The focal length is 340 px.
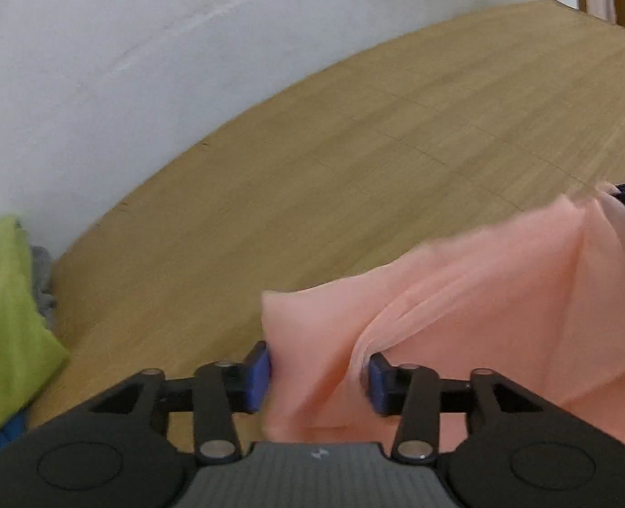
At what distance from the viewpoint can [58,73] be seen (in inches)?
10.56

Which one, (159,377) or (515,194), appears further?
(515,194)

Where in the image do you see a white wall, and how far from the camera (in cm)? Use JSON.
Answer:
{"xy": [116, 39], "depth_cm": 28.6}

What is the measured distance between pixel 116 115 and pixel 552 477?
1.520ft

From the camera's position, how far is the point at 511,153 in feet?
0.83

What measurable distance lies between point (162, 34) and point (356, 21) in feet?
0.95

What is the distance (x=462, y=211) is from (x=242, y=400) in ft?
0.69

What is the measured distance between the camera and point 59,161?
0.33 meters

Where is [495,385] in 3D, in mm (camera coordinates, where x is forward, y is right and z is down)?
(80, 52, 37)

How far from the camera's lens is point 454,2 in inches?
18.43

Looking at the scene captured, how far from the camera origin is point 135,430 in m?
0.06

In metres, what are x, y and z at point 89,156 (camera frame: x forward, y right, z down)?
(0.346, -0.281, -0.124)

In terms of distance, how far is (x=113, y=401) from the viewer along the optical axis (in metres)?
0.07

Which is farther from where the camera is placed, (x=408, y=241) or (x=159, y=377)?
(x=408, y=241)

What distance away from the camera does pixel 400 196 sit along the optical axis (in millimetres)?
271

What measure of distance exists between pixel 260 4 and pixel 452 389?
471mm

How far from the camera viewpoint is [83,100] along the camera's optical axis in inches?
11.99

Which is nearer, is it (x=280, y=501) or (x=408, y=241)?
(x=280, y=501)
